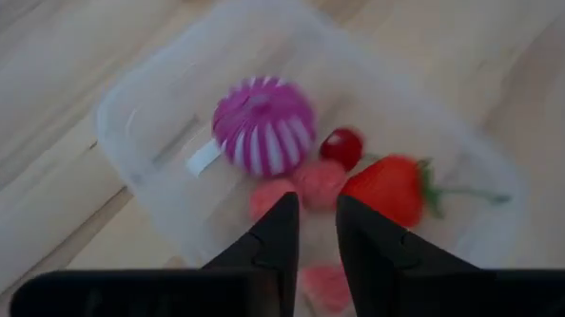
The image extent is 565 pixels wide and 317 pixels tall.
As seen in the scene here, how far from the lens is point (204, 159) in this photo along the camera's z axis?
0.192 m

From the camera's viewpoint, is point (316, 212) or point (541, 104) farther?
point (541, 104)

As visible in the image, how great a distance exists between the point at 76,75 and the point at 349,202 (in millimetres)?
223

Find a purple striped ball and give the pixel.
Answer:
(265, 124)

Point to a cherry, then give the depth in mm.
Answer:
(341, 147), 165 mm

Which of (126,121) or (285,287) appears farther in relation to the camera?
(126,121)

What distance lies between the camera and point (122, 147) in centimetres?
19.9

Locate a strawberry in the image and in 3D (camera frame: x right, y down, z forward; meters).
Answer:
[391, 189], at (0.050, 0.014, 0.141)

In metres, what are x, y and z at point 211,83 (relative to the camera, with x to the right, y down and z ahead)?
(-0.048, -0.052, 0.212)

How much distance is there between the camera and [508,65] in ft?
0.662

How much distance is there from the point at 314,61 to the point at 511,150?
13.6 cm

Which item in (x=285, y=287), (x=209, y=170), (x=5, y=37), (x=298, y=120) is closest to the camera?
(x=285, y=287)

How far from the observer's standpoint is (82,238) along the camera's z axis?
0.180m

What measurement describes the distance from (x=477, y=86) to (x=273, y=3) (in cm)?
15.7

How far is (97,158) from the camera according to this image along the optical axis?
0.198 m

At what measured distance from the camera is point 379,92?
7.90 inches

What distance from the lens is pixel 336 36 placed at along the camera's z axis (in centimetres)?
21.9

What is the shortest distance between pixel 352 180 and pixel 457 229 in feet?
0.225

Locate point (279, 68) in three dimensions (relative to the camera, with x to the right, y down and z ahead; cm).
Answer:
(-0.2, -6.2, 21.3)

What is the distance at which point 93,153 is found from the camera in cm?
19.9

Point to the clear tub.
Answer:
(165, 107)
